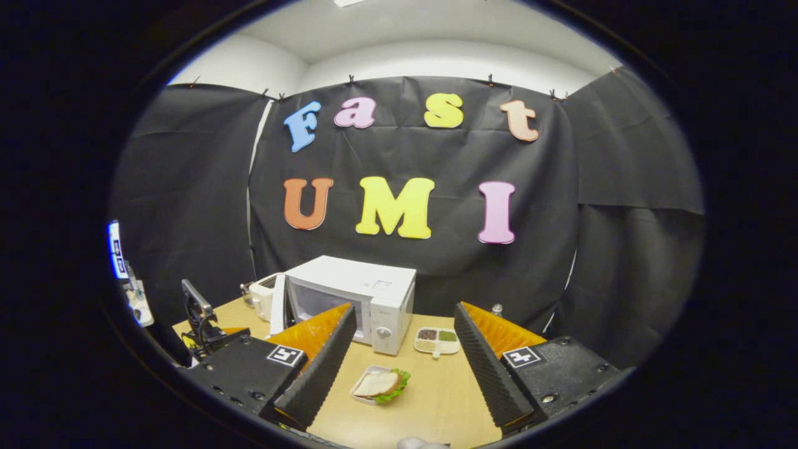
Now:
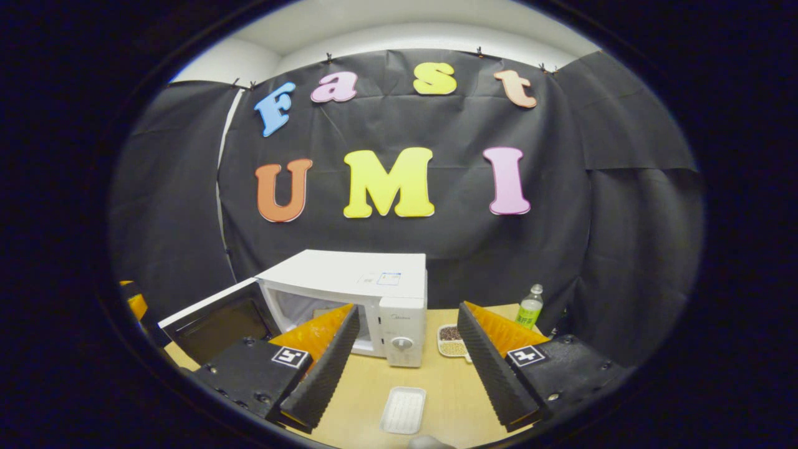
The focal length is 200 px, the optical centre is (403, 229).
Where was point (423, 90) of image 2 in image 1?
[432, 122]
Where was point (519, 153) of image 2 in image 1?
[511, 188]
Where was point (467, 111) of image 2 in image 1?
[469, 145]
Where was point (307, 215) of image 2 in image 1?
[326, 226]
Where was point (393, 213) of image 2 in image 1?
[396, 233]
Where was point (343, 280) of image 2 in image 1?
[348, 283]
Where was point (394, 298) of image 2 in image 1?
[382, 299]
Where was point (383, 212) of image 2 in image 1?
[388, 231]
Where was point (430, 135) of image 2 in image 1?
[434, 167]
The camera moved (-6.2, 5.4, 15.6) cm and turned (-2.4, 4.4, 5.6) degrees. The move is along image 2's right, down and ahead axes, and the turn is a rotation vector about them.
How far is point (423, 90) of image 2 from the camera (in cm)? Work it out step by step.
Same point in image 1: (432, 122)
Lens distortion: too large to triangulate
Depth ≈ 65.1 cm
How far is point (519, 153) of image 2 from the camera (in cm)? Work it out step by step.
Same point in image 1: (511, 188)
Lens distortion: too large to triangulate
Depth ≈ 63.8 cm
